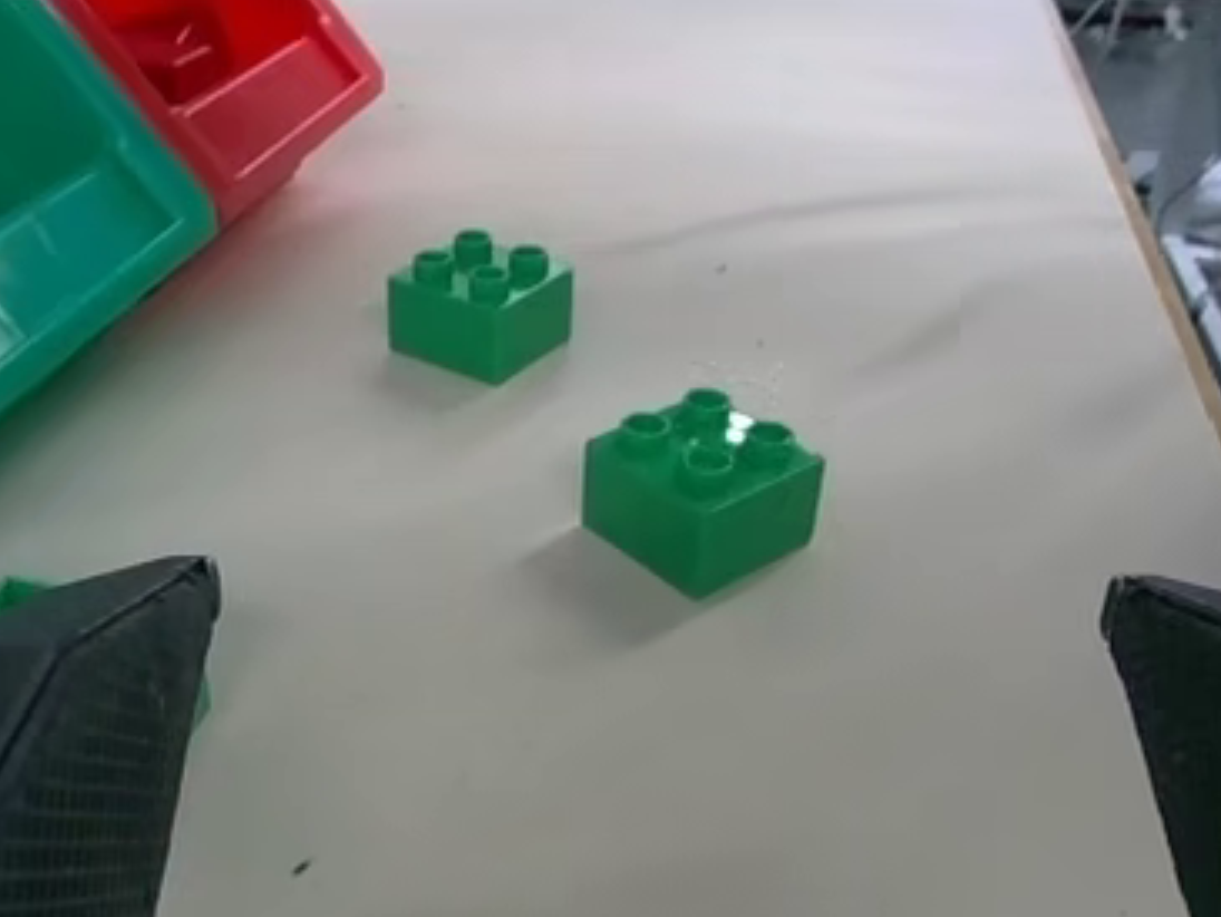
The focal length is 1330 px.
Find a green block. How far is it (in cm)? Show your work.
Position in the image: (697, 490)
Opposite edges: (614, 429), (795, 550)
Apparent size = sqrt((795 - 614)**2 + (550 - 429)**2) = 218 px
Real size ~ 4.0 cm
Depth = focal length * real size / apparent size = 1330 * 4.0 / 218 = 24.4 cm
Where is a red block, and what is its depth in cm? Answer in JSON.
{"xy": [259, 95], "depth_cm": 34.4}
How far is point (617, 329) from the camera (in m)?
0.324
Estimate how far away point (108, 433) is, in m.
0.277
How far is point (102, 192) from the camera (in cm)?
28.0
